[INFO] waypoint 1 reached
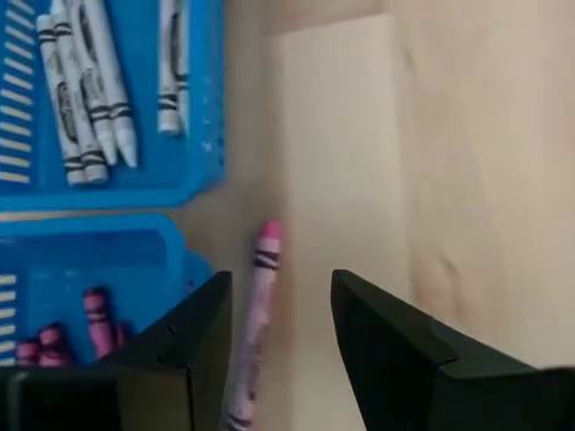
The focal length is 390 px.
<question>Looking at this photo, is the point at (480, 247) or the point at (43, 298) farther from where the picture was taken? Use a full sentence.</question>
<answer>Comparing how far the point at (480, 247) and the point at (43, 298) are from the camera, the farther is the point at (43, 298).</answer>
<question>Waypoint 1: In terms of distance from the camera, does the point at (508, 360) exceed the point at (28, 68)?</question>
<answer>no</answer>
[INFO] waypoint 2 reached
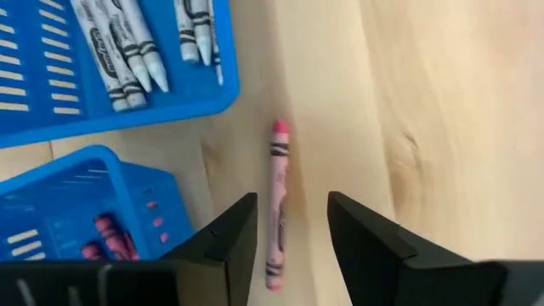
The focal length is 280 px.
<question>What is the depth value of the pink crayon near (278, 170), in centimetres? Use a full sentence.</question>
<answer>Looking through the camera, the pink crayon near (278, 170) is about 14 cm away.</answer>
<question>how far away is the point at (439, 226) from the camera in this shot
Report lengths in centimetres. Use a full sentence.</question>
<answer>The point at (439, 226) has a depth from the camera of 13 cm.</answer>
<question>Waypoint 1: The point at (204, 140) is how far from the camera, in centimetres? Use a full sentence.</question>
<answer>From where the picture was taken, the point at (204, 140) is about 9 cm away.</answer>
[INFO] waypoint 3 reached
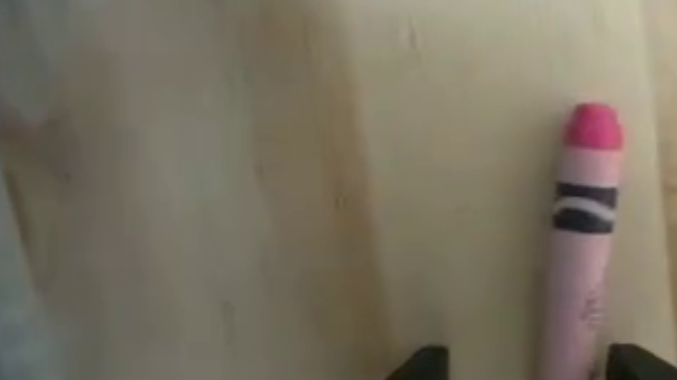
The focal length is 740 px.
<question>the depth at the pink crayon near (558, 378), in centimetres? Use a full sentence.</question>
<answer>Along the camera's viewing axis, the pink crayon near (558, 378) is 10 cm out.</answer>
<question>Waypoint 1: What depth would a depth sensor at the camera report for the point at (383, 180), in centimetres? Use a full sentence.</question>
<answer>The camera is separated from the point at (383, 180) by 14 cm.</answer>
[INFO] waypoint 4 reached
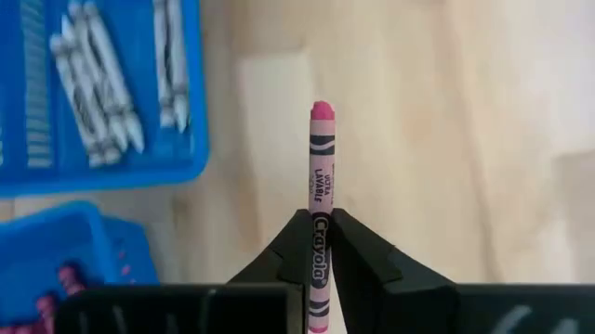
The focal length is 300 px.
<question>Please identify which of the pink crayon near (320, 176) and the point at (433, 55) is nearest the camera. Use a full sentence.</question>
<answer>Of the pink crayon near (320, 176) and the point at (433, 55), the lower depth value goes to the pink crayon near (320, 176).</answer>
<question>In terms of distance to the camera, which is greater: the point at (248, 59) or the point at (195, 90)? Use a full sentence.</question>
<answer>Ranking the point at (248, 59) and the point at (195, 90) by depth, the farther comes out as the point at (248, 59).</answer>
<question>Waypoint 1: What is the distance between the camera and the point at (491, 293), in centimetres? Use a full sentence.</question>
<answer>The point at (491, 293) lies at roughly 13 cm from the camera.</answer>
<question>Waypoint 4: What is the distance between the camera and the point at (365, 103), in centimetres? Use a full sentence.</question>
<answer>The camera sees the point at (365, 103) at a depth of 18 cm.</answer>
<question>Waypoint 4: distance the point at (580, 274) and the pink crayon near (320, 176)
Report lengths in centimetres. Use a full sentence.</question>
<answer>The vector from the point at (580, 274) to the pink crayon near (320, 176) has a length of 18 cm.</answer>
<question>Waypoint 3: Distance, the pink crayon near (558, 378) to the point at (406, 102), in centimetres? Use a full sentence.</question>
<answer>The pink crayon near (558, 378) and the point at (406, 102) sit about 4 cm from each other.</answer>
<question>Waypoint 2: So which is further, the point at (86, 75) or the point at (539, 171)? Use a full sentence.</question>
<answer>Seen from the camera, of the point at (86, 75) and the point at (539, 171) the further one is the point at (86, 75).</answer>
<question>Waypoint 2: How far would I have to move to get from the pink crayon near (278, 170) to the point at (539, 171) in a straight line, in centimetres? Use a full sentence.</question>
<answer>From the pink crayon near (278, 170) to the point at (539, 171) it is 12 cm.</answer>
